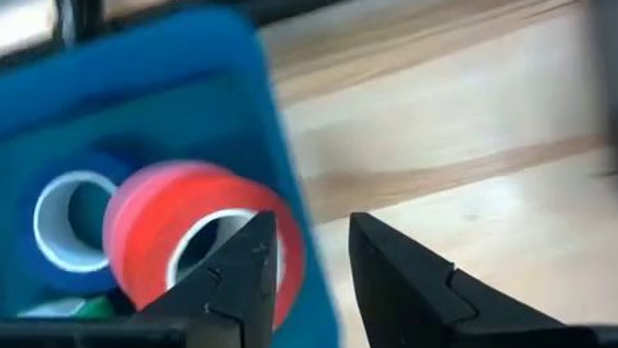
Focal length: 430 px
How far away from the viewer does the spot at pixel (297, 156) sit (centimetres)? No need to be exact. 20
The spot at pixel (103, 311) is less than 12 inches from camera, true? Yes.
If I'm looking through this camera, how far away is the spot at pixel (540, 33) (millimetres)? 199
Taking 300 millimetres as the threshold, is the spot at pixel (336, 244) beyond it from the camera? No.
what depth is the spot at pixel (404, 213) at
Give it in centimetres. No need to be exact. 20
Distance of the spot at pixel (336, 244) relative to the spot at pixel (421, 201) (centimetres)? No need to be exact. 4
